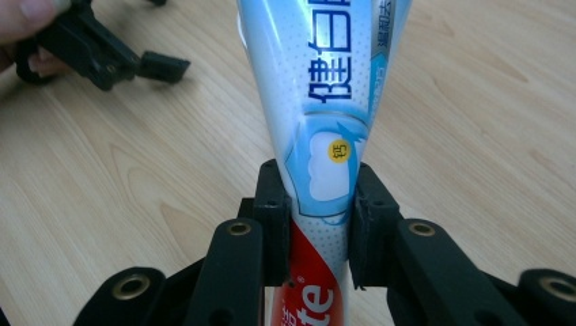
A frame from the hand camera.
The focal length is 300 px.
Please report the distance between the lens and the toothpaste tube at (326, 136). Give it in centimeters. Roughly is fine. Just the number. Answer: 7
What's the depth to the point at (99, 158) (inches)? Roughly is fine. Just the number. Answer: 10
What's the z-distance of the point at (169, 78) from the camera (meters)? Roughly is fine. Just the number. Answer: 0.25
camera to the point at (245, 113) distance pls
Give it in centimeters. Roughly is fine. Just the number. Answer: 25
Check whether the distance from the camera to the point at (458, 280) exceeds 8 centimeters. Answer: no
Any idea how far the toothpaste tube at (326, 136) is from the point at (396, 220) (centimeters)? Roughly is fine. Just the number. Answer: 3
